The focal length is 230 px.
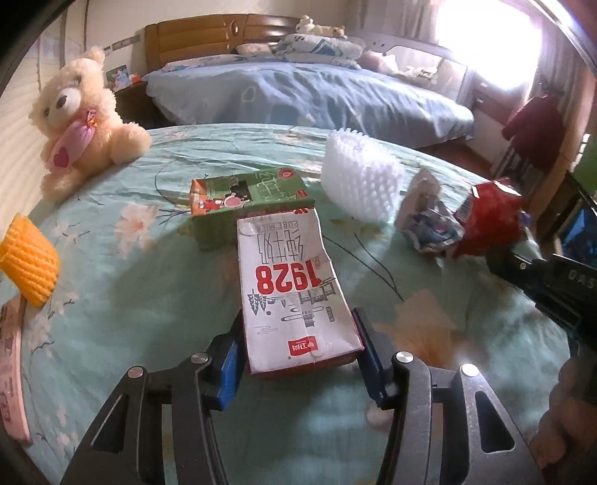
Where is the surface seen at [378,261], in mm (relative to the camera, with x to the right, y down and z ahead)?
(56, 4, 164)

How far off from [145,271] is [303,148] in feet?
0.731

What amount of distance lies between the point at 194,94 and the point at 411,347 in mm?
702

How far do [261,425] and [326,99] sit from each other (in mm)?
506

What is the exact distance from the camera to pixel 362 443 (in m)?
0.088

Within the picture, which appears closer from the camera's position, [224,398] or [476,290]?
[224,398]

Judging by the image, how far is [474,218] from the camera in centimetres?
14.3

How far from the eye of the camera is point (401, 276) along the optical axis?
0.516ft

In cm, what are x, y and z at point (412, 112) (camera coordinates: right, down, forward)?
(35.6, -46.3, 57.6)

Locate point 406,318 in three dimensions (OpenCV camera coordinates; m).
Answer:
(0.067, 0.040, 0.136)

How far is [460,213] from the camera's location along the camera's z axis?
15.5cm

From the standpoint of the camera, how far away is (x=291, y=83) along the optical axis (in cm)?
37.5

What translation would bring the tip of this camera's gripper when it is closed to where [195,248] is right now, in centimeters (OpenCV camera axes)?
(-7.8, -4.0, 2.6)

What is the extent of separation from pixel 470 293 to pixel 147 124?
2127mm

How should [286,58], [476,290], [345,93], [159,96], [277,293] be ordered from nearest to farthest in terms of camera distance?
[277,293], [476,290], [345,93], [159,96], [286,58]

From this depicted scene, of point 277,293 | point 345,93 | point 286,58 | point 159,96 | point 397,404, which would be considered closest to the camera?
point 397,404

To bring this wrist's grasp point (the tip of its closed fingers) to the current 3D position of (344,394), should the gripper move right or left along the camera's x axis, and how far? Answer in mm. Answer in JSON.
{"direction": "right", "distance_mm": 22}

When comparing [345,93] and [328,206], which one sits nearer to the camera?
[328,206]

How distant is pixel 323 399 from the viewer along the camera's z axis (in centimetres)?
10.3

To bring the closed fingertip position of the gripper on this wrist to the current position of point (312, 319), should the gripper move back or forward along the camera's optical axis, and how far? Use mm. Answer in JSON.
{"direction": "back", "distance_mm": 36}

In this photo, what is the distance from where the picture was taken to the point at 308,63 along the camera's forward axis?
44.86 inches

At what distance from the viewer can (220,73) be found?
1.363ft

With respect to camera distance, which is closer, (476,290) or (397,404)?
(397,404)

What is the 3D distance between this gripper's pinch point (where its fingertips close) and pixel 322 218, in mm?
88

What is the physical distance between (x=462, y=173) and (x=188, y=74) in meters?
0.959

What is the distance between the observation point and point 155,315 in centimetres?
12.1

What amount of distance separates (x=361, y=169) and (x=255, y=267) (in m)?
0.106
